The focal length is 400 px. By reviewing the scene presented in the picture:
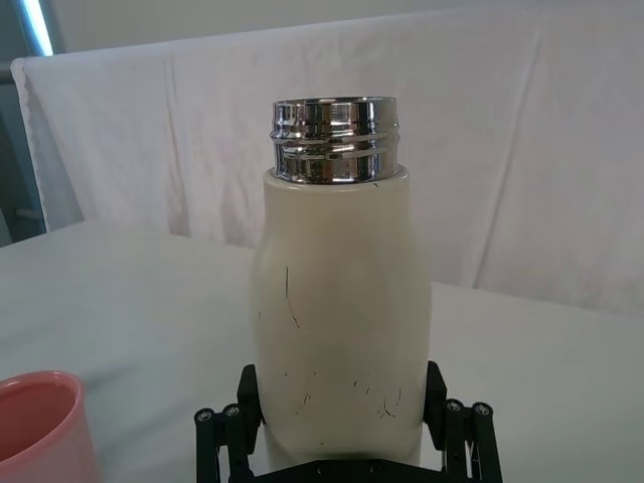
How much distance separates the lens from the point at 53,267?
0.58 metres

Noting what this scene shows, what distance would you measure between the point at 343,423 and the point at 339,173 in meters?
0.08

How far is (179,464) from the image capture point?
0.26m

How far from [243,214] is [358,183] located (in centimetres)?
58.8

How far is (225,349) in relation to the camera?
14.90 inches

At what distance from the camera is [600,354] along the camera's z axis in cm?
35.2

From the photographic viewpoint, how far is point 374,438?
136 mm

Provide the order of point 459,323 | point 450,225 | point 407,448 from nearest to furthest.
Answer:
point 407,448
point 459,323
point 450,225

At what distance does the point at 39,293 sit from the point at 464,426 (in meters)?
0.55

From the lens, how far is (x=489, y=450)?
0.13 meters

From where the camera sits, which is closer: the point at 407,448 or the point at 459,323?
the point at 407,448

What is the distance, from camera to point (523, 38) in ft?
1.34

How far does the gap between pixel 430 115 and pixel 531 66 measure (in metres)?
0.12

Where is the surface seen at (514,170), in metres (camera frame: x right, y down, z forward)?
(0.217, -0.089, 0.453)

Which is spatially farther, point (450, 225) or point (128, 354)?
point (450, 225)

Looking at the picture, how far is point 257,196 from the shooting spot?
651 millimetres

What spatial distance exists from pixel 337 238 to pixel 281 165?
1.12 inches

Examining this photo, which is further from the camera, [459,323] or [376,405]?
[459,323]

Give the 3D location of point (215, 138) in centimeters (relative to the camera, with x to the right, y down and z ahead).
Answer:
(-18.0, -18.0, 64.9)

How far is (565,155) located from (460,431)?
39.1cm

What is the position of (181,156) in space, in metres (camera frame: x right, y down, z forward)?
(-0.253, -0.161, 0.697)

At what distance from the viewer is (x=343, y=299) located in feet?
0.38

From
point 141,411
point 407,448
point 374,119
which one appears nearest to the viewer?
point 374,119
